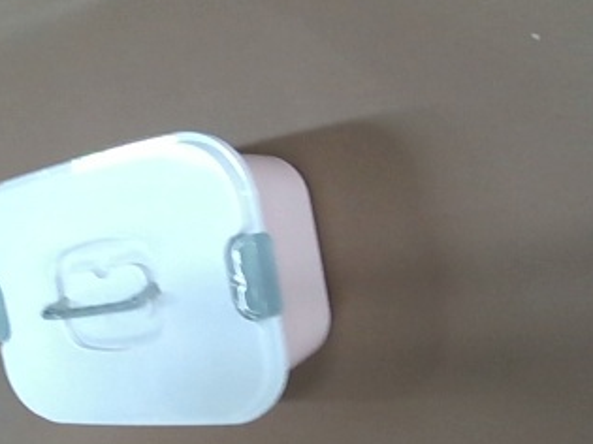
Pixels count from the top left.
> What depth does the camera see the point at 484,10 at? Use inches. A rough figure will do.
Around 24 inches.
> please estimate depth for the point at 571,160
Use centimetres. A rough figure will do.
Around 58 centimetres.
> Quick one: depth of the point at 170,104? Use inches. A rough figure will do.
Around 30 inches.
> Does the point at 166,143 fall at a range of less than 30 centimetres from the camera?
No.
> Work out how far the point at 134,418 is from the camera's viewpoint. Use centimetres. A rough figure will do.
Around 63 centimetres.
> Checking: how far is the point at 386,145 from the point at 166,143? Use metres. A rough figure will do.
Around 0.20 metres.
